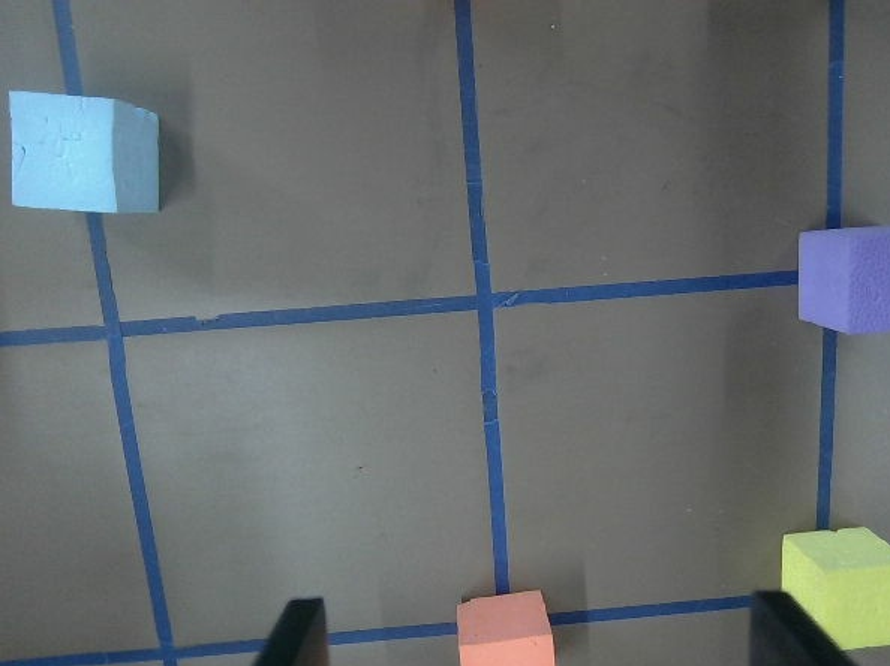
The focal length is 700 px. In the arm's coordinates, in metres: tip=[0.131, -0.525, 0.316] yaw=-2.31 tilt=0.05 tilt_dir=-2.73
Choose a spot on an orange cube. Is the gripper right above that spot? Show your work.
Orange cube: pixel (507, 654)
Spot straight below the gripper: (480, 384)
Error right in the picture ~ 0.011 m
Error up in the picture ~ -0.168 m
Picture right, in the arm's axes = (cos(yaw), sin(yaw)) = (cos(-2.31), sin(-2.31)) = (-0.674, -0.739)
Picture up, in the arm's axes = (-sin(yaw), cos(yaw)) = (0.739, -0.674)
Move = error right * picture right + error up * picture up = 0.011 * (-0.674, -0.739) + (-0.168) * (0.739, -0.674) = (-0.132, 0.105) m
New position = tip + move = (0.131, -0.525) + (-0.132, 0.105) = (-0.001, -0.420) m
Distance to move = sqrt((-0.132)**2 + 0.105**2) = 0.169 m
Lined up (within 0.02 m)? 0.169 >= 0.02, so no
